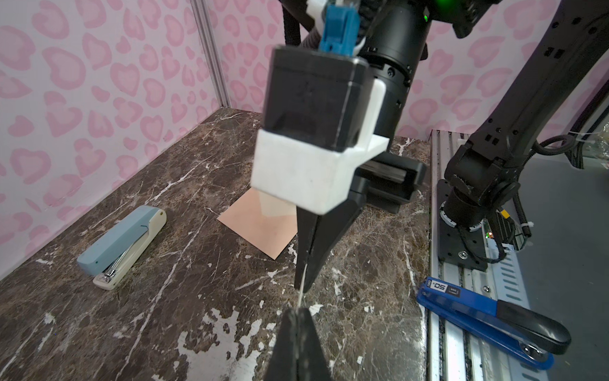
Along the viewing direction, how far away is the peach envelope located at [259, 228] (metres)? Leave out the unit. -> 0.465
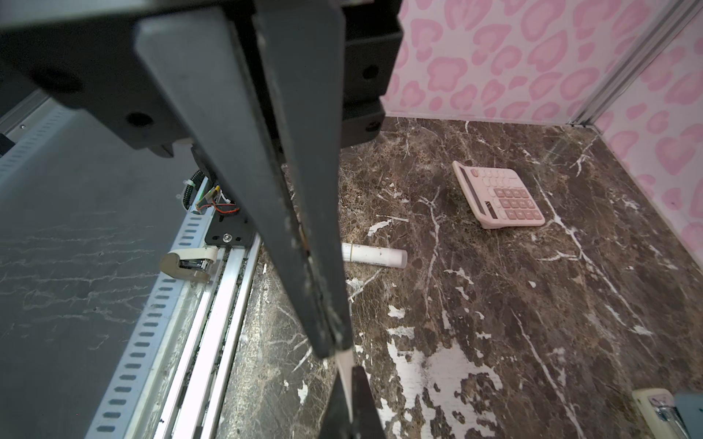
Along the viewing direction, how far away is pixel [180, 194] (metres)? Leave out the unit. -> 0.427
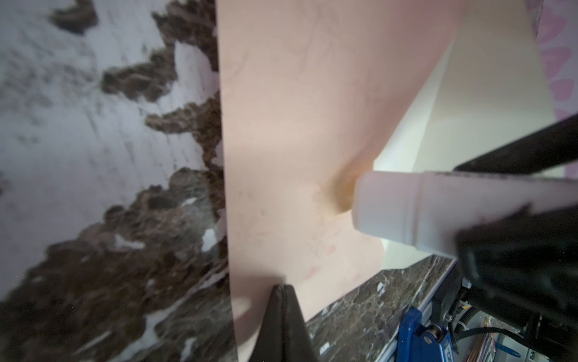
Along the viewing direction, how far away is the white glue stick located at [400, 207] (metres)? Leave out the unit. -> 0.065
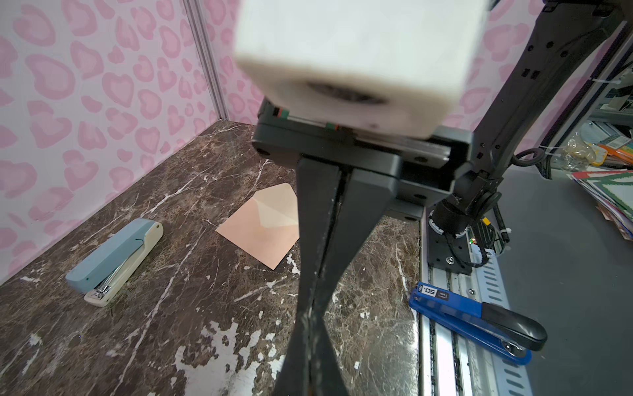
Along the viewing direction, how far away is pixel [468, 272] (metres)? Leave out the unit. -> 0.386
